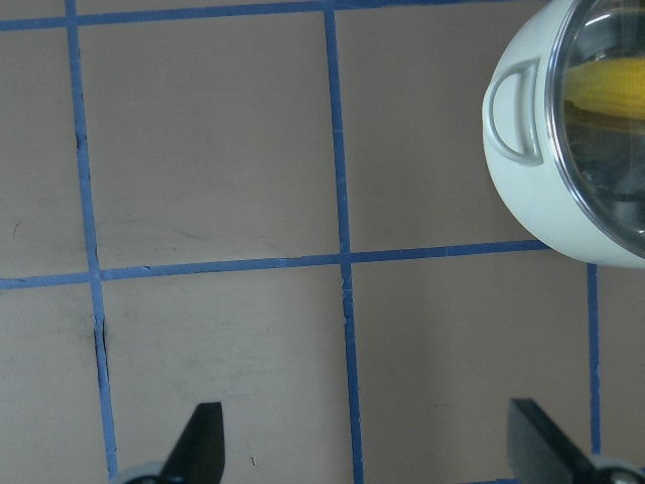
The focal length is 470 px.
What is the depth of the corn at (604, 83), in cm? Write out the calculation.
Actual span ≈ 4.1 cm
Endpoints: (604, 61), (604, 114)
Span in pixels = 114 - 61 = 53 px
Depth = focal length · actual span / span in pixels = 470 · 4.1 / 53 = 36.4 cm
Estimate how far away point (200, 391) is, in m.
0.453
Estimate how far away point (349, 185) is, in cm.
44.4
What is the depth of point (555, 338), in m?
0.457
